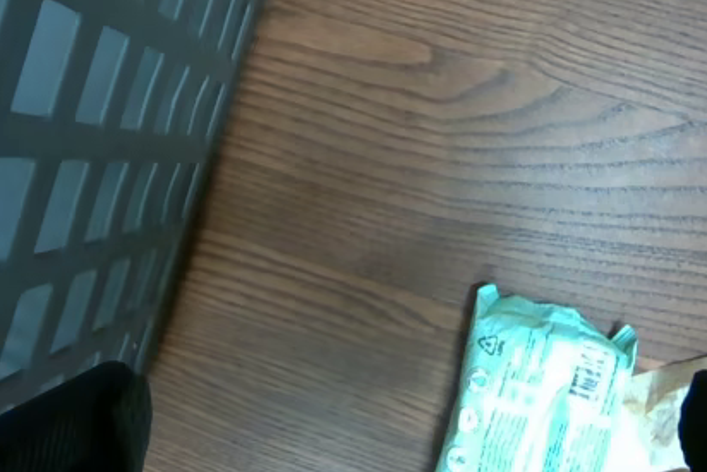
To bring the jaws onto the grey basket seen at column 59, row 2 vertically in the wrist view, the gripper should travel 5.7 centimetres up.
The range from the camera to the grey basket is 12.1 centimetres.
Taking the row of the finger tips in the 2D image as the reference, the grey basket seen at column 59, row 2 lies above it.
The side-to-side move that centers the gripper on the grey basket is 7.5 centimetres to the left.
